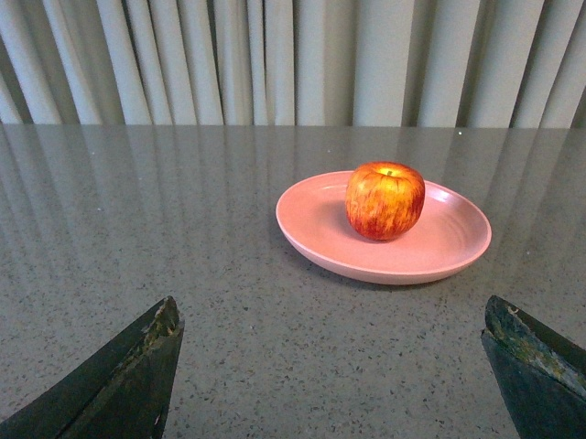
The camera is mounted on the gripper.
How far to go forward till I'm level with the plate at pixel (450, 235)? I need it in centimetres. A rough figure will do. Around 21 cm forward.
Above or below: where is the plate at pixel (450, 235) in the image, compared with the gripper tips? The plate at pixel (450, 235) appears above the gripper tips in the image.
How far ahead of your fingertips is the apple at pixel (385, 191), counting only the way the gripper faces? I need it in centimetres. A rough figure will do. 20 cm more.
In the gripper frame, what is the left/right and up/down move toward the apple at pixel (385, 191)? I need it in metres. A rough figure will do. Move 0.07 m right and 0.06 m down.
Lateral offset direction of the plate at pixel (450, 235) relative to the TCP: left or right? Right, no doubt.
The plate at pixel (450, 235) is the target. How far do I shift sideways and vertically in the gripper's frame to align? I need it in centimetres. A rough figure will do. Go 14 cm right and 11 cm down.
